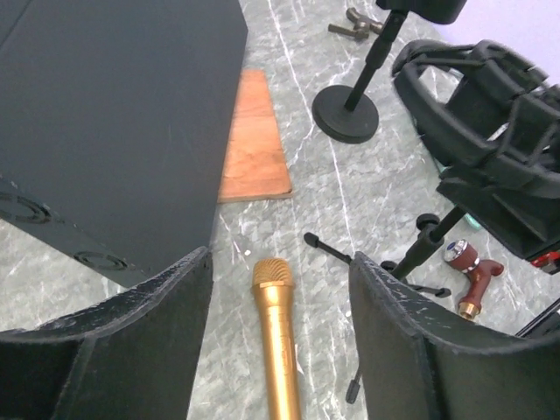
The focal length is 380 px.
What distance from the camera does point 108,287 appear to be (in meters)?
0.409

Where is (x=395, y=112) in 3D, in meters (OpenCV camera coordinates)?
(0.198, -0.166, 0.635)

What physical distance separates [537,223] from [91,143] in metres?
0.302

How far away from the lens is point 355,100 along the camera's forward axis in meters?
0.567

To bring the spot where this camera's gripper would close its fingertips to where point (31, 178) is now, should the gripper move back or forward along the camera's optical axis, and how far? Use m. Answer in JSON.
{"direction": "forward", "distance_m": 0.051}

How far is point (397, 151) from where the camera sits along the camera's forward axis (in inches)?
23.40

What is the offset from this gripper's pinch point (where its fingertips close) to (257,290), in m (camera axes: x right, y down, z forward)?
(-0.024, 0.067, 0.257)

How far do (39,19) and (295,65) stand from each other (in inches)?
18.52

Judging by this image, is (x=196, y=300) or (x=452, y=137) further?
(x=452, y=137)

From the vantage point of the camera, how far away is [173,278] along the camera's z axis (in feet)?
0.357

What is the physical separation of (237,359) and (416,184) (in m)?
0.365

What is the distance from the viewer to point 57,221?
0.740 ft

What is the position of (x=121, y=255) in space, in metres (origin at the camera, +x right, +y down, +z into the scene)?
(-0.112, 0.032, 0.270)

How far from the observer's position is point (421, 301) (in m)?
0.092

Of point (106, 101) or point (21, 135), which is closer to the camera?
point (21, 135)

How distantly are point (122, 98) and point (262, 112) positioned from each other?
0.962 feet

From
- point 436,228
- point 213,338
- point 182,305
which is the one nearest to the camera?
point 182,305

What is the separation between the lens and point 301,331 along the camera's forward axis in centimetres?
43.2

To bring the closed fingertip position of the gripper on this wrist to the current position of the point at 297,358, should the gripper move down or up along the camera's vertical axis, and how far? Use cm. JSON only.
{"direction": "down", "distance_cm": 14.7}

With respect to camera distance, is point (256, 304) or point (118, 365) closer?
point (118, 365)

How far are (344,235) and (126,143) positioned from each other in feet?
1.011

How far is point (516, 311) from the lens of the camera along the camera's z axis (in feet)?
1.661

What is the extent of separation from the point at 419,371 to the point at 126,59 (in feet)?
0.977

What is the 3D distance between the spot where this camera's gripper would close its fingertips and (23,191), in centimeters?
14.3

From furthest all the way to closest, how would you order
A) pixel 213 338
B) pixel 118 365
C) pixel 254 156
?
pixel 254 156 > pixel 213 338 > pixel 118 365

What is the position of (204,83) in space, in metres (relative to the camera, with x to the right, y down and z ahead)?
(-0.084, -0.142, 0.429)

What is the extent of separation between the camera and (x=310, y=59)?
0.648 meters
